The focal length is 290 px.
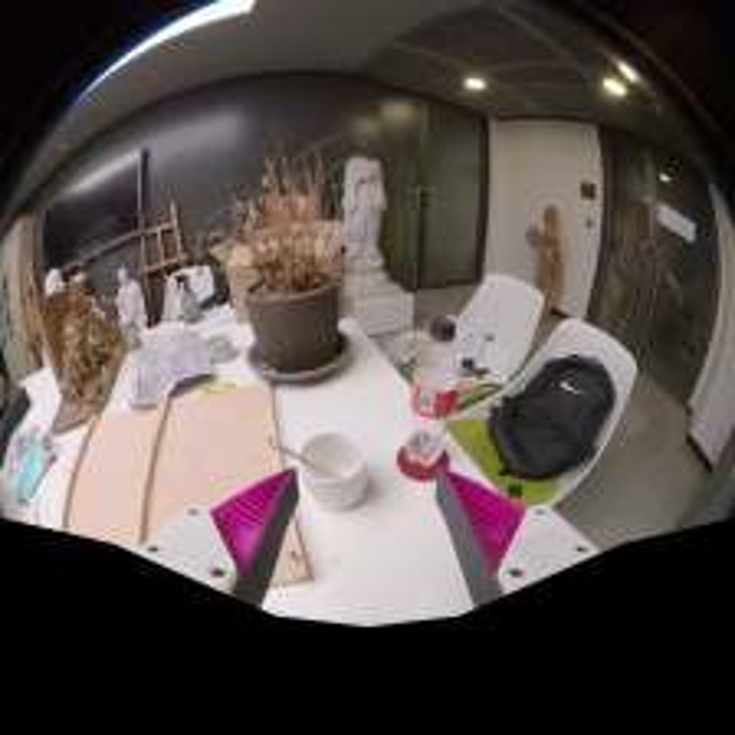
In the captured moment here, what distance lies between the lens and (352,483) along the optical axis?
0.344 m

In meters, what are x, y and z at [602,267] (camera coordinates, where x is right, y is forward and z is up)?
(2.475, 2.115, 1.047)

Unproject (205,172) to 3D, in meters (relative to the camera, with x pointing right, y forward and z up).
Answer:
(-1.432, 1.729, 1.689)

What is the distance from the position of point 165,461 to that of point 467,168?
4010 millimetres

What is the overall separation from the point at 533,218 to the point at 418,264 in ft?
5.406

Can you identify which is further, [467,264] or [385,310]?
[467,264]

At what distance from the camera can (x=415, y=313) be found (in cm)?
296.2

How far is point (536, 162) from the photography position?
2.313m

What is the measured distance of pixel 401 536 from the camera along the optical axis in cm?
34.4

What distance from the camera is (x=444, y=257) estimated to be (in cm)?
344.7

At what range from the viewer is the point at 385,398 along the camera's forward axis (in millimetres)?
602

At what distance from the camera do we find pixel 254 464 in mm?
441

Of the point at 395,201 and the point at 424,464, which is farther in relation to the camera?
the point at 395,201

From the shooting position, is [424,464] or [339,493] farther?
[424,464]

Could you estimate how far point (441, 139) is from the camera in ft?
8.324

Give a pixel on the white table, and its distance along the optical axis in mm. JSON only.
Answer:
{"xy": [362, 559], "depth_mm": 314}

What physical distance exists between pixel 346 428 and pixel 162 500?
37.6 cm

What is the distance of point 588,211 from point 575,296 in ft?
3.475

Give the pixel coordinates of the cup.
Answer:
[336, 474]
